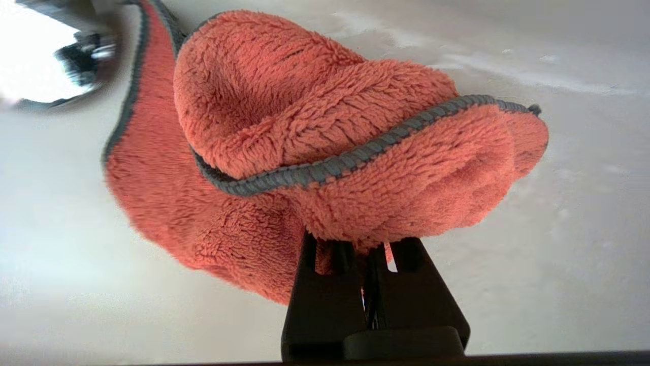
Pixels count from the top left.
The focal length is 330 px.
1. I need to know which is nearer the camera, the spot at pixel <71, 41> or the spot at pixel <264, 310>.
the spot at pixel <71, 41>
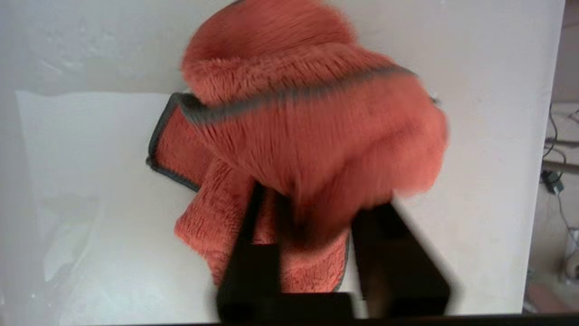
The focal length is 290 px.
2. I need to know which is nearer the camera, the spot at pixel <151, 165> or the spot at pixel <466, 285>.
the spot at pixel <151, 165>
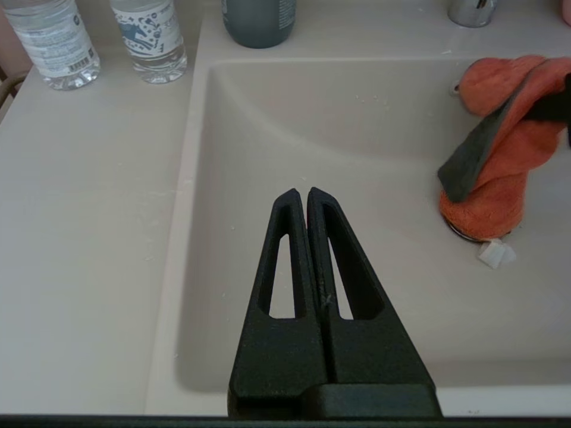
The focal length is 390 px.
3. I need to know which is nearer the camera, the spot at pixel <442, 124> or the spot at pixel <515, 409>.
the spot at pixel <515, 409>
